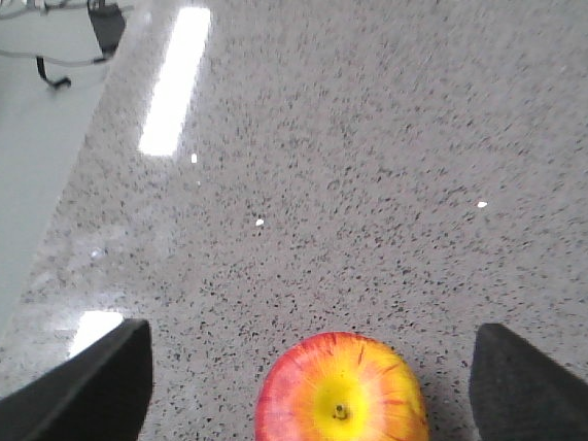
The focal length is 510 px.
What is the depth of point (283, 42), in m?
0.383
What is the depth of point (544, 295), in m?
0.275
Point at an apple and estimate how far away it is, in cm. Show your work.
Position in the image: (343, 430)
Edge pixels: (255, 413), (425, 413)
Size in the image = 425 - 255 = 170 px
Real size: about 6.5 cm
Distance from the camera = focal length * real size / size in the image = 510 * 6.5 / 170 = 19.5 cm
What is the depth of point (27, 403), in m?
0.084
